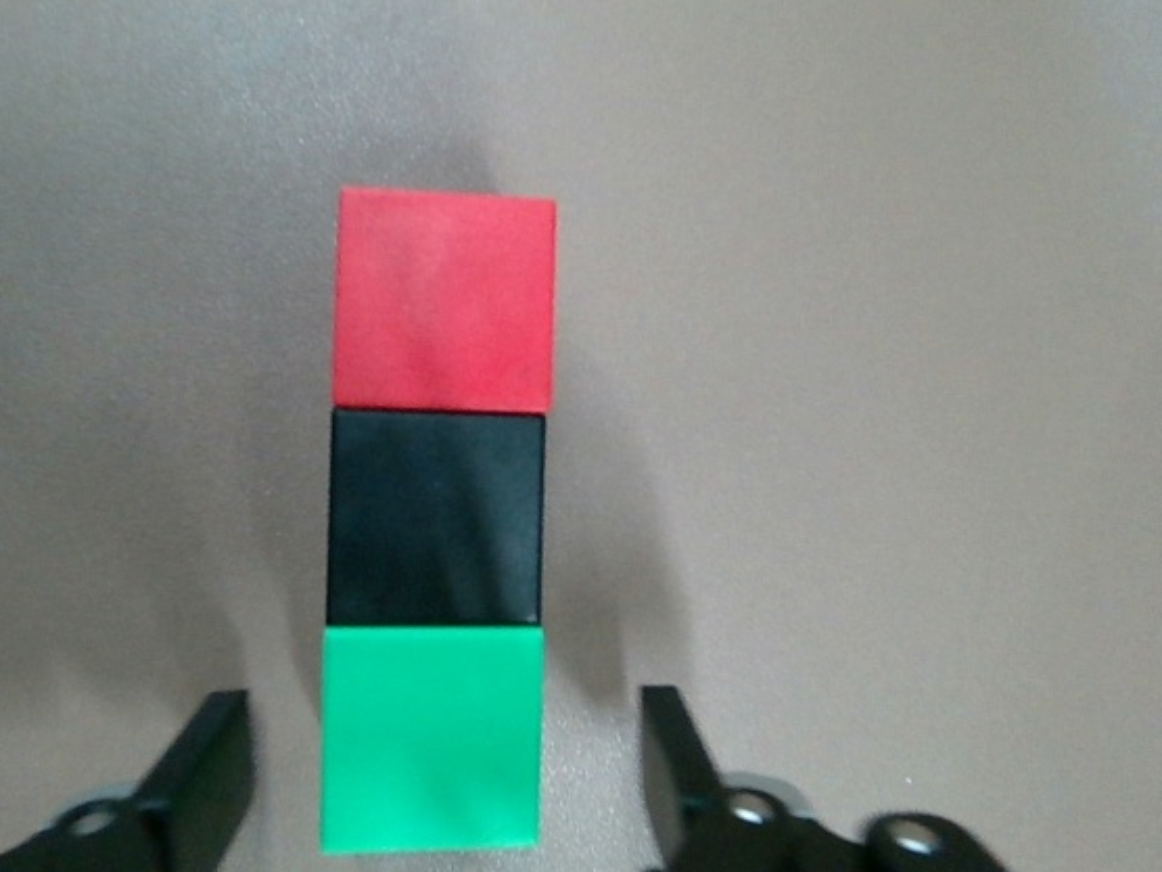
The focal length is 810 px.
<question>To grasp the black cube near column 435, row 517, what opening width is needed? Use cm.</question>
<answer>3.2 cm.</answer>
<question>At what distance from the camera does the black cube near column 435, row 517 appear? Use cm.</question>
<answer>12.3 cm.</answer>
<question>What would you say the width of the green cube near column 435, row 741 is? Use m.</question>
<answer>0.033 m.</answer>
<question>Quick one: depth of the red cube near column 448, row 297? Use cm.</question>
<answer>12.4 cm.</answer>
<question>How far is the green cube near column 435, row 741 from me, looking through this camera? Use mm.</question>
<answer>120 mm.</answer>
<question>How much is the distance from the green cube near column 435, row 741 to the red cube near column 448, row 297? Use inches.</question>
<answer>2.6 in.</answer>
